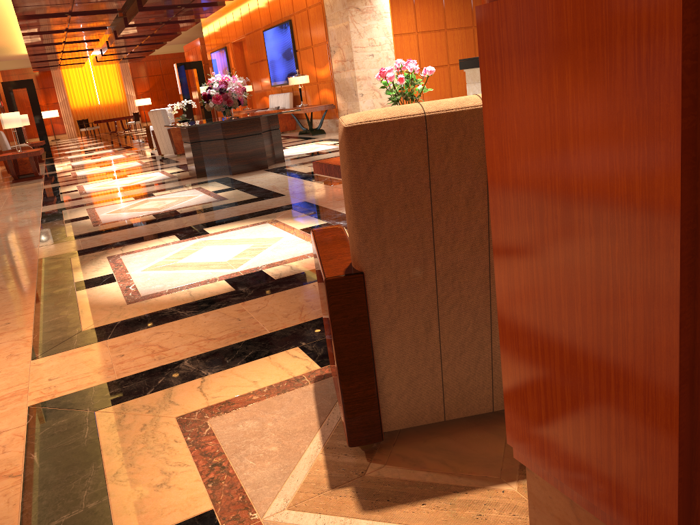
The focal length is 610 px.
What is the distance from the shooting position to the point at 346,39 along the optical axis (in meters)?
12.1

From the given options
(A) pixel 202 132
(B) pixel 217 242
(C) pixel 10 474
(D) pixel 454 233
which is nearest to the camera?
(D) pixel 454 233

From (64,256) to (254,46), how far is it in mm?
13416

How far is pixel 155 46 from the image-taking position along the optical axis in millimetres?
23541

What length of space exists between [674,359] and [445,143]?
82 centimetres

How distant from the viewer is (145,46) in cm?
2332

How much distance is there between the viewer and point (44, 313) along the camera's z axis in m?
3.41

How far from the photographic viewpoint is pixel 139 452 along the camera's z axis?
1906 millimetres

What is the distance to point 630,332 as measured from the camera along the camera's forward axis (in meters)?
0.78

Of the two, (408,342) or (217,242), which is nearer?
(408,342)

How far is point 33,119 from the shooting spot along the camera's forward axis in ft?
102

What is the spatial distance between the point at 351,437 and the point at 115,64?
34568 millimetres

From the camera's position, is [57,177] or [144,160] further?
[144,160]

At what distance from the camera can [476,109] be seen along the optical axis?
1.43m

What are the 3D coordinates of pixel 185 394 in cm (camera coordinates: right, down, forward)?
(-61, 58, 224)

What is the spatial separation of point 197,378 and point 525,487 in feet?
4.39

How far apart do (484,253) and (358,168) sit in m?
0.41

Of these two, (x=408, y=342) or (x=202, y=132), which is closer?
(x=408, y=342)

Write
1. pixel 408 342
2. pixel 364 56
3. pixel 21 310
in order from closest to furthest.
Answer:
1. pixel 408 342
2. pixel 21 310
3. pixel 364 56

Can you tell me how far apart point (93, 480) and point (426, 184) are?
131 centimetres

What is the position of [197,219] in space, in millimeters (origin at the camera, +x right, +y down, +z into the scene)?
(-1397, -175, 5539)

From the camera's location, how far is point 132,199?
23.7 feet

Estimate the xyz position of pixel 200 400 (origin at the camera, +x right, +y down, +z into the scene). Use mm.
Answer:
(-539, 585, 2188)
